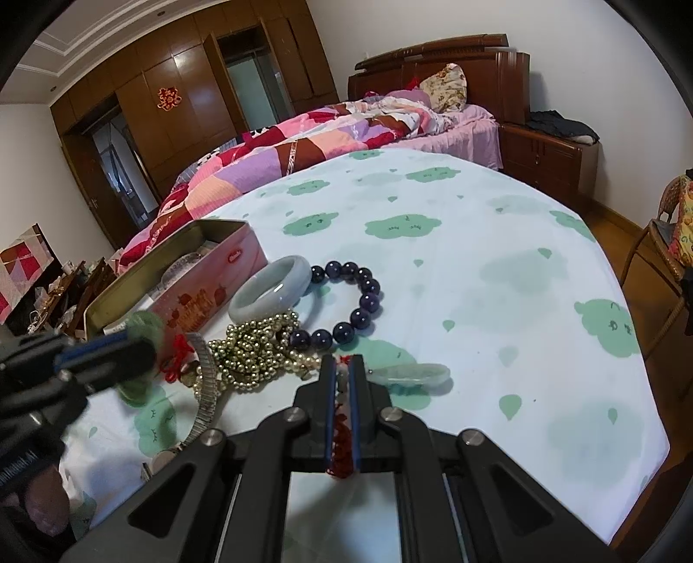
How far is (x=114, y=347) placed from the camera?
8.5cm

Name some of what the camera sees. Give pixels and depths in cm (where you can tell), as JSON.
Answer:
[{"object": "pale jade pendant", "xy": [412, 374], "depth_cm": 12.3}, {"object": "patchwork quilt", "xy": [302, 147], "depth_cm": 94.4}, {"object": "gold bead chain", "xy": [256, 346]}]

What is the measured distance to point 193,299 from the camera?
0.20m

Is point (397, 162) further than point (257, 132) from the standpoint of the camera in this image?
No

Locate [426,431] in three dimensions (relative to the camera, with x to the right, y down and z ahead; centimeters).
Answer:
(2.6, 4.0, 6.9)

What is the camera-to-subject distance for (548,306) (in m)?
0.12

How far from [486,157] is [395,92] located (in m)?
0.71

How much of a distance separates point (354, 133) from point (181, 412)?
1201mm

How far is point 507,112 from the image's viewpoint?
1.01 meters

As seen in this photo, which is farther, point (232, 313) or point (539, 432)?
point (232, 313)

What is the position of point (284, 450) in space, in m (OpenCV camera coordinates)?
(-0.015, 0.043, 0.064)

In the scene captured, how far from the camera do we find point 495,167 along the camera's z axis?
117.1 centimetres

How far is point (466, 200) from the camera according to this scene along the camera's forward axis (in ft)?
0.77

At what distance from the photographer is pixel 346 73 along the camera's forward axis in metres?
2.40

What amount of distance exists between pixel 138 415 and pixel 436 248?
10.89 inches

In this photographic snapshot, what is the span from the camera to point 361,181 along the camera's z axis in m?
0.34

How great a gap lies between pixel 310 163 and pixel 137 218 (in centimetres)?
400.4
